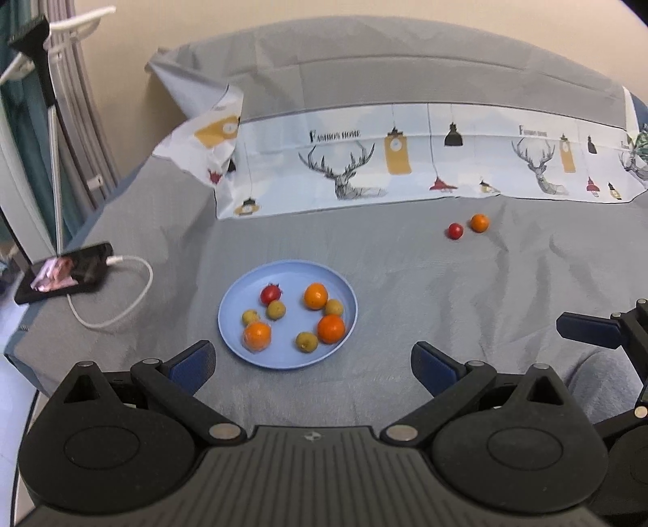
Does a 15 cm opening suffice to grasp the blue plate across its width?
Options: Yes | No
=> No
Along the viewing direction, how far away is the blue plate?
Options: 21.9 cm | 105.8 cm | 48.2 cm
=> 48.2 cm
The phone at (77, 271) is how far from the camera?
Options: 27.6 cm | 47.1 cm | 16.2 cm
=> 27.6 cm
